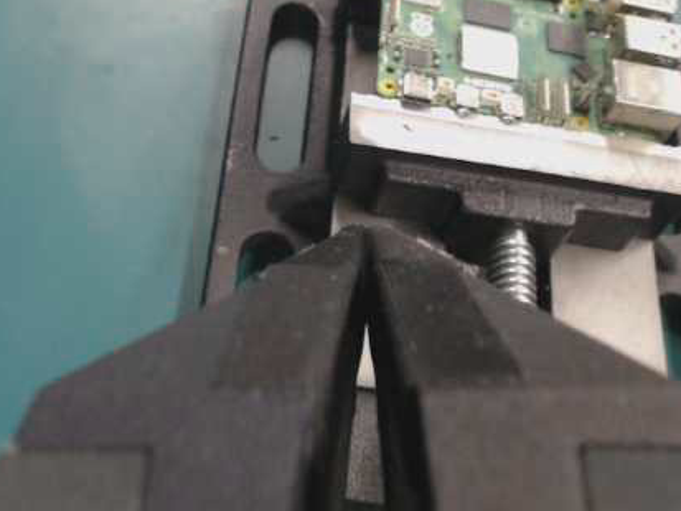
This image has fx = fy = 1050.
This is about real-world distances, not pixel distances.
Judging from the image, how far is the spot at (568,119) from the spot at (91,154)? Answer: 0.150 m
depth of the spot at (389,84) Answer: 0.301 m
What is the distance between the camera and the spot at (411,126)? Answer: 0.295 m
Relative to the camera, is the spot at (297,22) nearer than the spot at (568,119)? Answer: no
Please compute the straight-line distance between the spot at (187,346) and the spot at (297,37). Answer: 0.297 m
